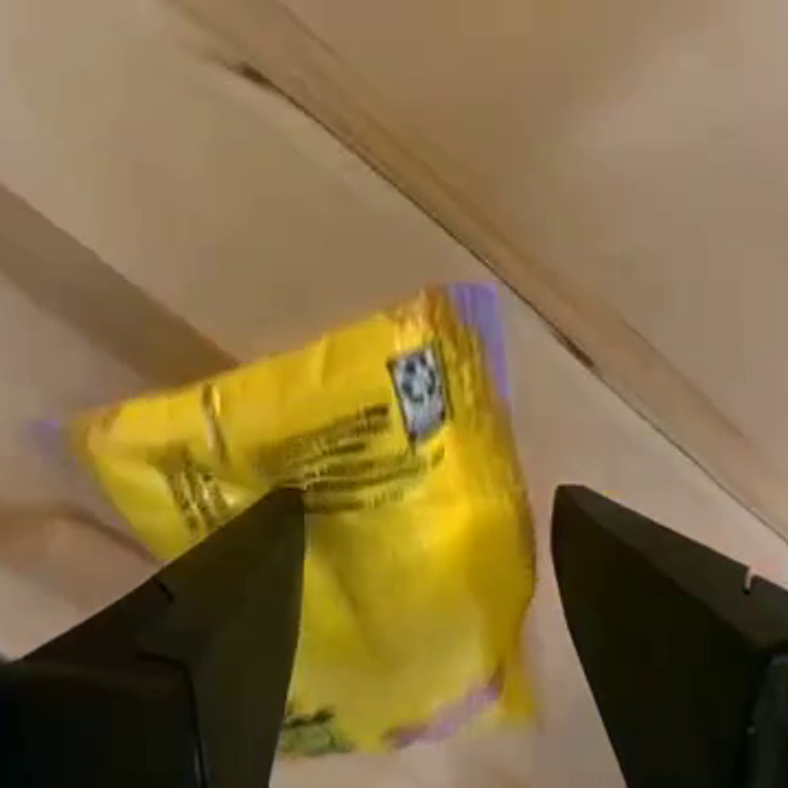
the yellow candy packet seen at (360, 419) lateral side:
Left
